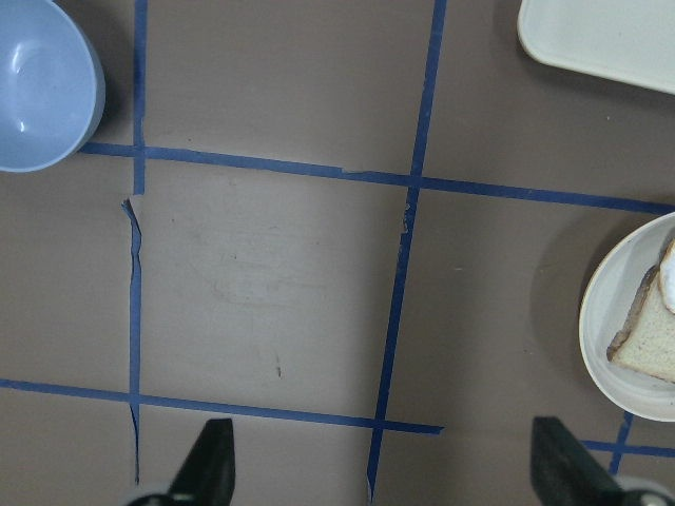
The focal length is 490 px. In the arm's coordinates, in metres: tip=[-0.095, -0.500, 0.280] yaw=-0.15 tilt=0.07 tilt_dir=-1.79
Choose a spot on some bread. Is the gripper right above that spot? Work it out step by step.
Bread: pixel (643, 347)
Where the gripper would land: (357, 260)
Gap right in the image ≈ 0.256 m
Gap up in the image ≈ -0.083 m
Image right, in the arm's axes = (cos(yaw), sin(yaw)) = (cos(-0.15), sin(-0.15)) = (0.989, -0.149)
Image up, in the arm's axes = (-sin(yaw), cos(yaw)) = (0.149, 0.989)
Move = gap right * image right + gap up * image up = 0.256 * (0.989, -0.149) + (-0.083) * (0.149, 0.989) = (0.241, -0.120) m
Target = tip + move = (-0.095, -0.500) + (0.241, -0.120) = (0.146, -0.620) m
Length of the move = sqrt(0.241^2 + (-0.120)^2) = 0.269 m
Lined up (within 0.02 m)? 0.269 >= 0.02, so no
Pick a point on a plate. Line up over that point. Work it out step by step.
Plate: pixel (645, 395)
Where the gripper would land: (357, 260)
Gap right in the image ≈ 0.269 m
Gap up in the image ≈ -0.134 m
Image right, in the arm's axes = (cos(yaw), sin(yaw)) = (cos(-0.15), sin(-0.15)) = (0.989, -0.149)
Image up, in the arm's axes = (-sin(yaw), cos(yaw)) = (0.149, 0.989)
Move = gap right * image right + gap up * image up = 0.269 * (0.989, -0.149) + (-0.134) * (0.149, 0.989) = (0.246, -0.173) m
Target = tip + move = (-0.095, -0.500) + (0.246, -0.173) = (0.151, -0.673) m
Length of the move = sqrt(0.246^2 + (-0.173)^2) = 0.301 m
Lined up already (within 0.02 m)? 0.301 >= 0.02, so no
